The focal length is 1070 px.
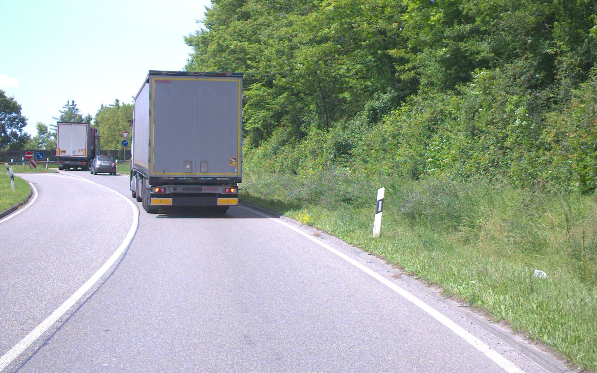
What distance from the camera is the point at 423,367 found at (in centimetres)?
796

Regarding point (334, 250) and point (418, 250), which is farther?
point (334, 250)

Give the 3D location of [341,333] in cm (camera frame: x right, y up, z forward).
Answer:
(40, -134, 951)

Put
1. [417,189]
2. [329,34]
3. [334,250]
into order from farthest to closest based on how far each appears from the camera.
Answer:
[329,34] → [417,189] → [334,250]

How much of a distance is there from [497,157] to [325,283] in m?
11.0

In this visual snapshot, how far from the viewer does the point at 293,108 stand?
60453mm

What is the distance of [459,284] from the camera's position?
476 inches

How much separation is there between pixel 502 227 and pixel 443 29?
1248cm

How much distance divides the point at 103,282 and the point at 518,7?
13757 millimetres

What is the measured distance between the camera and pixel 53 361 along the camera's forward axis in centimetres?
814

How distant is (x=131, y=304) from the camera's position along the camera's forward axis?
11.5 m

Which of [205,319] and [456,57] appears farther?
[456,57]

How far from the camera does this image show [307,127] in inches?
2050

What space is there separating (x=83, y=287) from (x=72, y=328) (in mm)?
3210

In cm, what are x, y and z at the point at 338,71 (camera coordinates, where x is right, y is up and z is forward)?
(177, 462, 4467)

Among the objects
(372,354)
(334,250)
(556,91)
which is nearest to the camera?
(372,354)

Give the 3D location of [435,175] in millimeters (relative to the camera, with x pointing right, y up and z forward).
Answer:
(3563, 182, 27307)

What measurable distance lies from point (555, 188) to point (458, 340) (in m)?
10.9

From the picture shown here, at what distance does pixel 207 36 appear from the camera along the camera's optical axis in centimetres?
7424

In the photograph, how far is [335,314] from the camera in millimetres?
10851

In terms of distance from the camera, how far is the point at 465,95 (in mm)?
29080

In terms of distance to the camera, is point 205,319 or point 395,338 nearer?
point 395,338

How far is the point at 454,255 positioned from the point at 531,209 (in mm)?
3978
